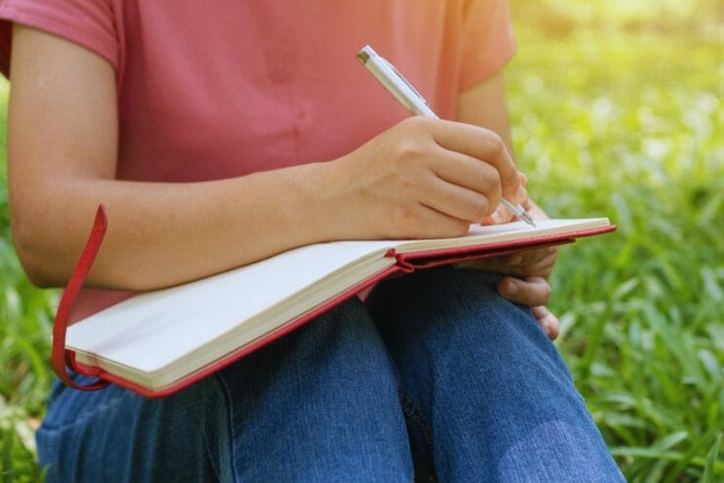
[request] how wide the silver pen at pixel <415, 103> is (cm)? Use a full sentence.
[reply] To grasp the silver pen at pixel <415, 103>, the gripper must open about 0.9 centimeters.
[request] How long is the red notebook cover at pixel <268, 337> (cm)? Use a full sentence.
[reply] The length of the red notebook cover at pixel <268, 337> is about 27.9 centimeters.
[request] Please, the length of the notebook at pixel <259, 300> (cm)? Use a full sentence.
[reply] The maximum extent of the notebook at pixel <259, 300> is roughly 27.7 centimeters.
[request] From the image, estimate how long the silver pen at pixel <415, 103> really is. (in cm) Use a full sentence.
[reply] At full length, the silver pen at pixel <415, 103> measures close to 13.3 centimeters.
[request] checking depth order, the notebook at pixel <259, 300> or the silver pen at pixel <415, 103> nearer the camera? Use a full sentence.
[reply] Comparing how far the notebook at pixel <259, 300> and the silver pen at pixel <415, 103> are from the camera, the nearer is the notebook.
[request] camera to the red notebook cover at pixel <268, 337> distance pls
(in cm) Use a full sentence.
[reply] In camera coordinates, the red notebook cover at pixel <268, 337> has a depth of 66.3 centimeters.
